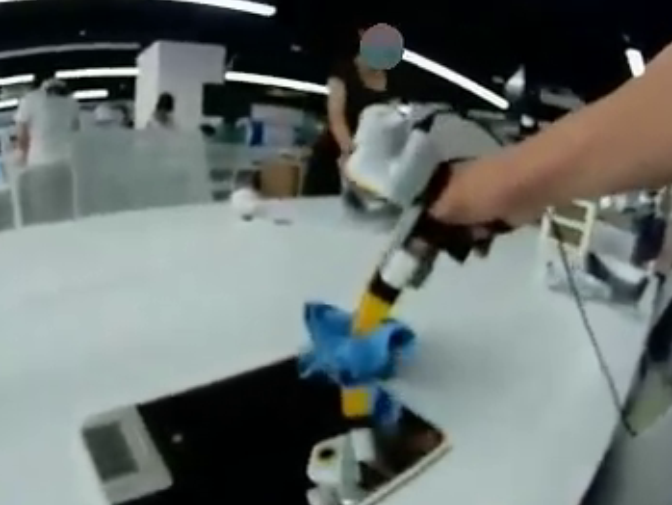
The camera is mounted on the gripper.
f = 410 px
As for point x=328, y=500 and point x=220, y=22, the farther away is point x=220, y=22.
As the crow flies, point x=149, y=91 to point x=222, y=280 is 510.1 centimeters.
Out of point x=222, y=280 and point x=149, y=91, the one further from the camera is point x=149, y=91.
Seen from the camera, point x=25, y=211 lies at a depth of 136.0 centimeters.
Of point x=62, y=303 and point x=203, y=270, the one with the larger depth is point x=203, y=270.
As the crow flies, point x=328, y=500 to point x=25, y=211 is 175.3 centimeters.
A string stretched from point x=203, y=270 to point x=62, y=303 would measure 22.0 centimeters.
